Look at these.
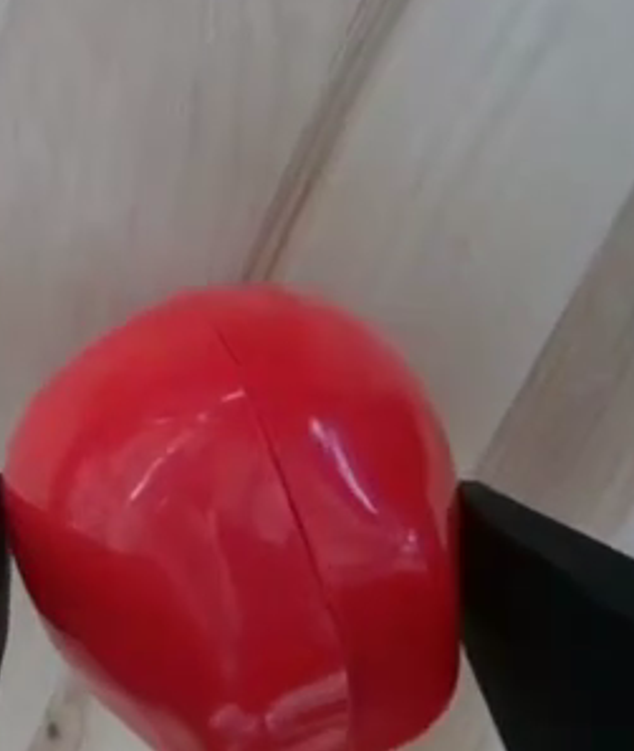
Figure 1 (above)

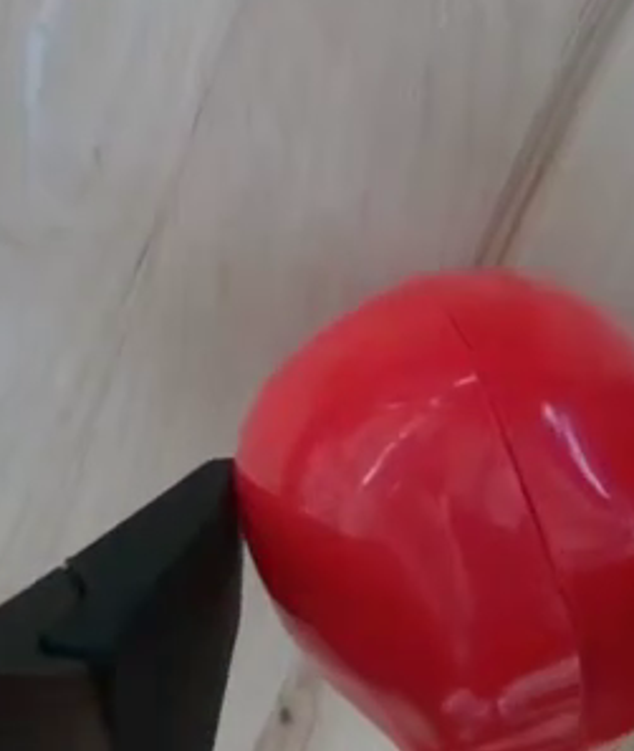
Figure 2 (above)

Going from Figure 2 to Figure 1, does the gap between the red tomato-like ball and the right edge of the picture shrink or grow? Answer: grow
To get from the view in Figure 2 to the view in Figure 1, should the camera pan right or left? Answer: right
